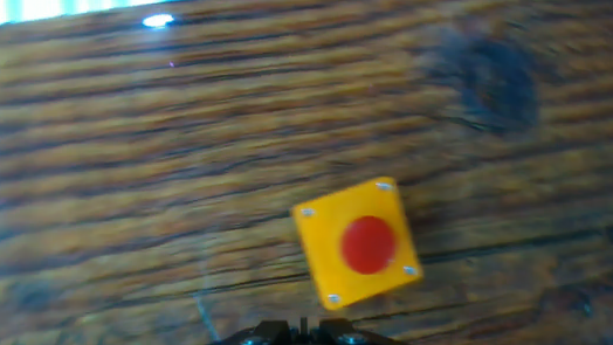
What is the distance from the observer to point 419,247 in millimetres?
440

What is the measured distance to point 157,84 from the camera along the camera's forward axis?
418 mm

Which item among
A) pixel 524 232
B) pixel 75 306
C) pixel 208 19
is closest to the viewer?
pixel 75 306

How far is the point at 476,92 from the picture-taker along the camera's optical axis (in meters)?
0.455

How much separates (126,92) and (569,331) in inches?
16.55

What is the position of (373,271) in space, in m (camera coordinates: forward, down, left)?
(0.348, 0.066, -0.044)

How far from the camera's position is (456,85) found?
452mm

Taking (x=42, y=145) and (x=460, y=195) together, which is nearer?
(x=42, y=145)

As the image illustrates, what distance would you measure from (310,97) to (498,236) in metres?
0.200

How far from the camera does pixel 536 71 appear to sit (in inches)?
18.22

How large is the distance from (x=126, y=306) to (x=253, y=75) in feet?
0.674

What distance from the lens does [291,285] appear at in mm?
424

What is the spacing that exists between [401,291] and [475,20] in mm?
240

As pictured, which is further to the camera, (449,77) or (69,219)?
(449,77)

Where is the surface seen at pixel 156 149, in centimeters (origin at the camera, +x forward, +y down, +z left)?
(41.5, -1.8, 11.7)

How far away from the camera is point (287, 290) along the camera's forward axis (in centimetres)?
42.3

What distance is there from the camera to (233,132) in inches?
16.70

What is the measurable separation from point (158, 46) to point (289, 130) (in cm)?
12.2

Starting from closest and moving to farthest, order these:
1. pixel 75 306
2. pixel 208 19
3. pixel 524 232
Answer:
pixel 75 306 → pixel 208 19 → pixel 524 232

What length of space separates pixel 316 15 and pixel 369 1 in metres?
0.047

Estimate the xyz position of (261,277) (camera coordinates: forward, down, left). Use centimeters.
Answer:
(42.1, 8.4, 3.6)

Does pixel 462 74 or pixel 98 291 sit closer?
pixel 98 291

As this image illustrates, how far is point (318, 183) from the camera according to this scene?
431 mm
